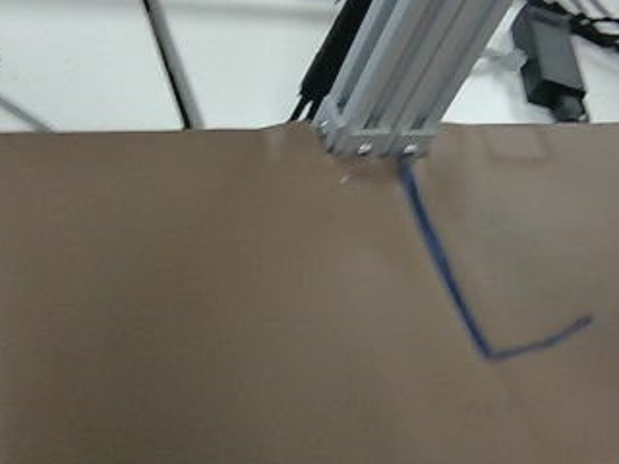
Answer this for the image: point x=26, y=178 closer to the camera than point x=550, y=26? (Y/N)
Y
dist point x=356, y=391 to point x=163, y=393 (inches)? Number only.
3.6
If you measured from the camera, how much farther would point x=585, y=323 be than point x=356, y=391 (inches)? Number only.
3.0
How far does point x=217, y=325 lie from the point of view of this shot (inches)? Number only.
16.6
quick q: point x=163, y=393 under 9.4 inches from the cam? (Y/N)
N
